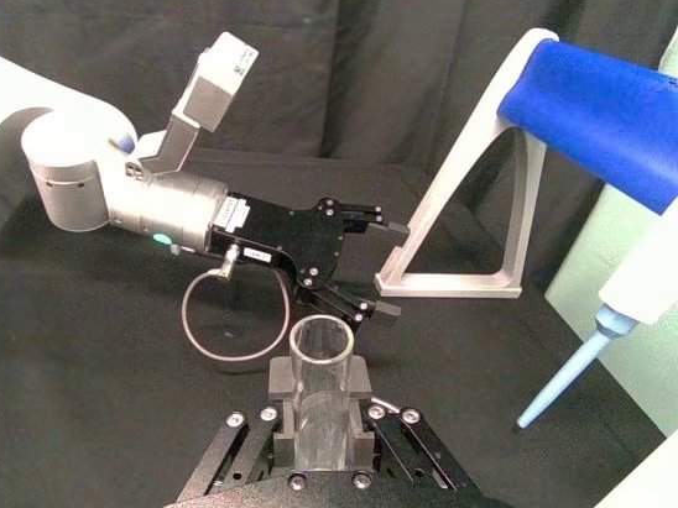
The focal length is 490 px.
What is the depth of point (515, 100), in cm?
40.8
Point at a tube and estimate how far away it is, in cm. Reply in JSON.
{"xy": [322, 340], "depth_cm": 16.8}
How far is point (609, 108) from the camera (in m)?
0.323
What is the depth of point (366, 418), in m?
0.164
